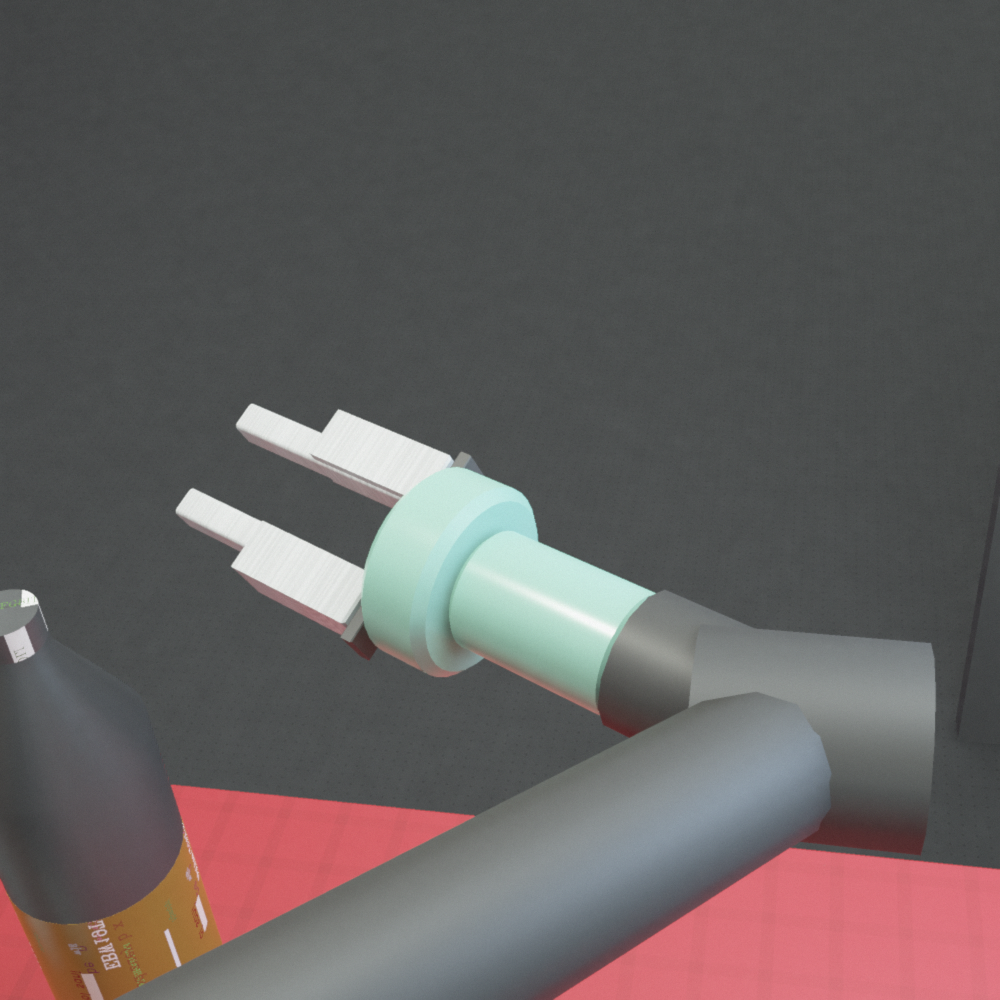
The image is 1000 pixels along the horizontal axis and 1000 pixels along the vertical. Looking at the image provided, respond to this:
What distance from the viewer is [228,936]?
0.847m

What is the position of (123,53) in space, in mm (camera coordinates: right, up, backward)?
(-1160, 1376, -4456)

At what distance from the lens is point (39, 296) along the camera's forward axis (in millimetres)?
3265

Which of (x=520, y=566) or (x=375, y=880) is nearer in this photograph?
(x=375, y=880)

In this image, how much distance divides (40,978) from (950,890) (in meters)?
0.527

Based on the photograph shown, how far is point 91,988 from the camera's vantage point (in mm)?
705

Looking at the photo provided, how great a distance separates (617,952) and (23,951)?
1.795 ft

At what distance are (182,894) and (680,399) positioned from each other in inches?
84.13

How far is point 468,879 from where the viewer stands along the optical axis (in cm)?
39.1

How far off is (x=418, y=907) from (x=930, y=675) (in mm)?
199

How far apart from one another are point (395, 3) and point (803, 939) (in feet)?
13.982

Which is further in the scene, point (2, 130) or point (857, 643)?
point (2, 130)

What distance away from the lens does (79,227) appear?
3.527 m

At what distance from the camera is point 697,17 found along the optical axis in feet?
14.198

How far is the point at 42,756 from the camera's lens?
622 mm

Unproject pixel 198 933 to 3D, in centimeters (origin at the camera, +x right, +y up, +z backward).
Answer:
(-15.2, -21.9, -73.1)

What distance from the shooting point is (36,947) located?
0.701 m

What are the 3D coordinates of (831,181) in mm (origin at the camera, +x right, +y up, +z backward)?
(783, 752, -3416)

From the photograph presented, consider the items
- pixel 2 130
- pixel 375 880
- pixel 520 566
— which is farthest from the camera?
pixel 2 130

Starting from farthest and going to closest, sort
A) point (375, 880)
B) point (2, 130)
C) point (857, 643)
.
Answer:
point (2, 130) → point (857, 643) → point (375, 880)

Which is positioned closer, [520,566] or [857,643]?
[857,643]

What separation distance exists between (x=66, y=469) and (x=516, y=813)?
8.038 feet

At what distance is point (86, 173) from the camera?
3.774 meters
